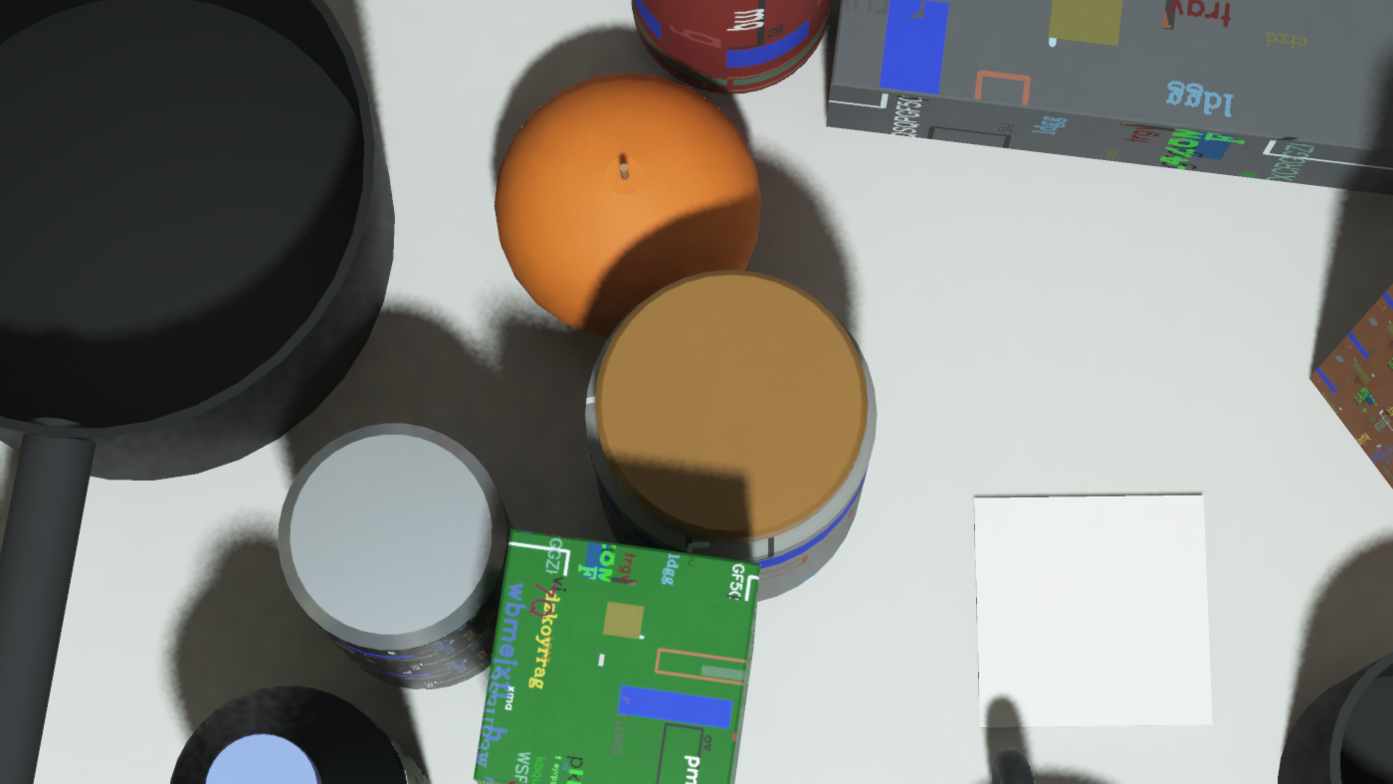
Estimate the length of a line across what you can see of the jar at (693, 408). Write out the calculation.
Real span ≈ 8.5 cm
Edge pixels: (594, 367), (863, 479)
Apparent span = √((863 − 594)² + (479 − 367)²) = 291 px
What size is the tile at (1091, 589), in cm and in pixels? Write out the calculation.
Real span ≈ 7.4 cm
Edge pixels: (1089, 497), (1096, 727)
Apparent span = √((1096 − 1089)² + (727 − 497)²) = 230 px
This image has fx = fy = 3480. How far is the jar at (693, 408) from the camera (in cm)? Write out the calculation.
Depth = focal length × real span ÷ apparent span = 3480 × 8.5 ÷ 291 = 101.6 cm
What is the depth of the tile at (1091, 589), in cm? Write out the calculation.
Depth = focal length × real span ÷ apparent span = 3480 × 7.4 ÷ 230 = 112.0 cm
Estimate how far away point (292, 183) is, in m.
1.139
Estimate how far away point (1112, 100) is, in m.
1.092
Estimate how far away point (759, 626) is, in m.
1.116
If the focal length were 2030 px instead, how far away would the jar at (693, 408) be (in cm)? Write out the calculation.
Depth = focal length × real span ÷ apparent span = 2030 × 8.5 ÷ 291 = 59.3 cm
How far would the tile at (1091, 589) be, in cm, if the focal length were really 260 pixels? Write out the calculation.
Depth = focal length × real span ÷ apparent span = 260 × 7.4 ÷ 230 = 8.4 cm
